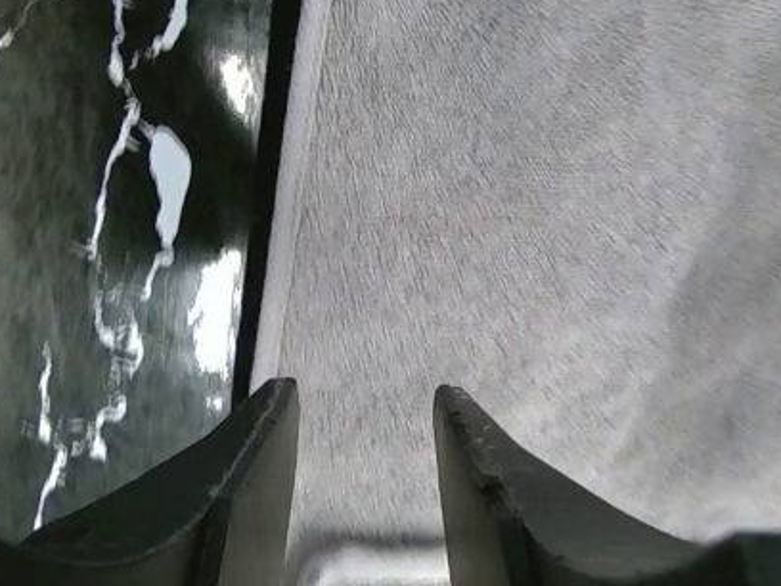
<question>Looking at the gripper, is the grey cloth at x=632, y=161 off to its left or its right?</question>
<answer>Going by the photo, right.</answer>
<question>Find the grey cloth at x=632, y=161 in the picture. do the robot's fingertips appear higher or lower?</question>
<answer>The robot's fingertips are lower in the picture.</answer>
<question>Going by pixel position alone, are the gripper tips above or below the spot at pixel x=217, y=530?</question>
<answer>The gripper tips appear above the spot at pixel x=217, y=530 in the frame.</answer>
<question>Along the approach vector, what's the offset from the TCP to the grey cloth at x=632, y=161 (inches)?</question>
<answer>About 3.2 in.</answer>
